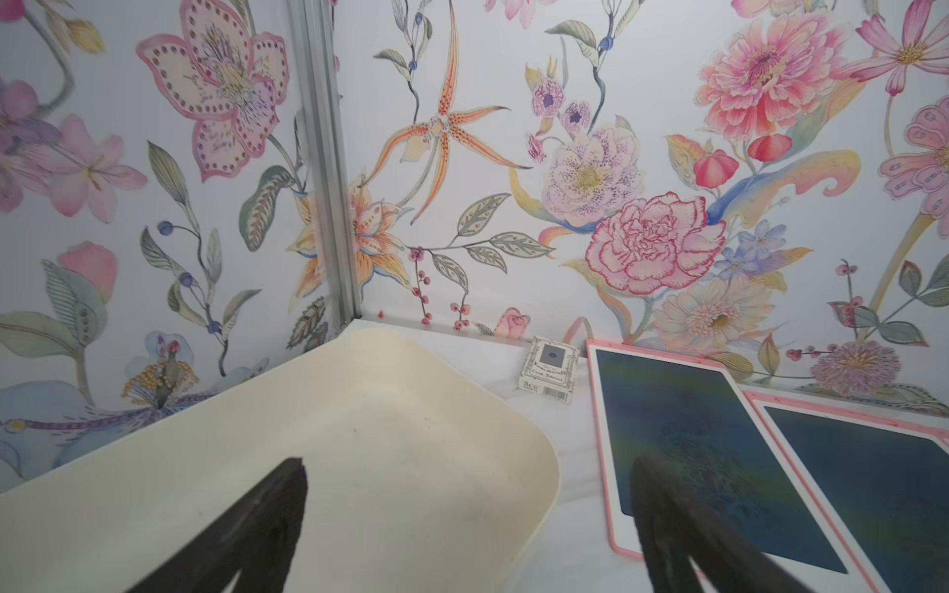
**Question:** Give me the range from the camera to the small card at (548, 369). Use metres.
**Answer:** 0.420

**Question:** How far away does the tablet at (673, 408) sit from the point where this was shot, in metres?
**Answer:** 0.392

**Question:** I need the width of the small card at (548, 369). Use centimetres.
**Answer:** 6.2

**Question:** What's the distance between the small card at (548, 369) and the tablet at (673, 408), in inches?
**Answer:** 5.9

